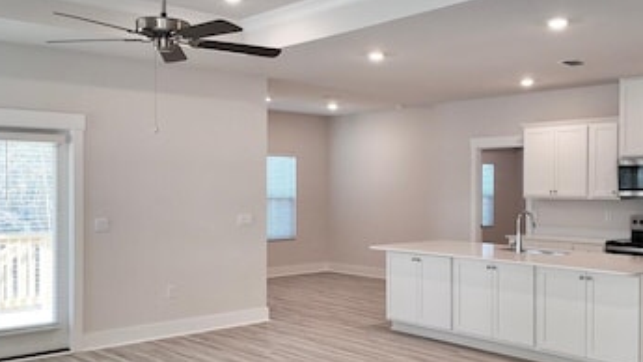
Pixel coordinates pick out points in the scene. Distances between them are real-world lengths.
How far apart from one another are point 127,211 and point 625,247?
5.10 metres

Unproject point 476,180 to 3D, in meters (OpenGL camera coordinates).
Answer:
(2.16, 0.01, -9.24)

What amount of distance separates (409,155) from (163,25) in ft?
23.7

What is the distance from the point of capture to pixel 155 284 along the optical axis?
22.1 feet

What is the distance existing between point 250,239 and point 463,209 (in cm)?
342

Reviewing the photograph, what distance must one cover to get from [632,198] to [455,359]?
3036 mm

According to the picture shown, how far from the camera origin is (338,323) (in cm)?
724

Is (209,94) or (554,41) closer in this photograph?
(554,41)

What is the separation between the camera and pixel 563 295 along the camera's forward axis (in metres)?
5.21

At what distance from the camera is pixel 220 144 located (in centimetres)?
721

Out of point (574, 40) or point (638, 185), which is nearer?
point (574, 40)

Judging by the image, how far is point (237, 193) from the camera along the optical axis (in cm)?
733

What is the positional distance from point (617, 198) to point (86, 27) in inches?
226

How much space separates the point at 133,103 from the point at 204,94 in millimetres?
761

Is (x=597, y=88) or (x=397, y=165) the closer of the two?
(x=597, y=88)

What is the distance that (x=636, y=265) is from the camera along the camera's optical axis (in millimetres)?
5036

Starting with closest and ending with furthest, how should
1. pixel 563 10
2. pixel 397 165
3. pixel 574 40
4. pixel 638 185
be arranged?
pixel 563 10, pixel 574 40, pixel 638 185, pixel 397 165

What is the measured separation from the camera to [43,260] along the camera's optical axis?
6153 millimetres

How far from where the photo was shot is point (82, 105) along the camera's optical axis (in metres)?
6.32

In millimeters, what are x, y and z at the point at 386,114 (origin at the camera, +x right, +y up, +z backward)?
(1069, 1071, -10875)

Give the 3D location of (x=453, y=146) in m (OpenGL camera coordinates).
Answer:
(1.90, 0.49, -9.52)

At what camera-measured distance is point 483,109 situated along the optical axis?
9.10m

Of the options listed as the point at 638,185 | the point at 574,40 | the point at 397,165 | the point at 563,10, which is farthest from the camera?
the point at 397,165
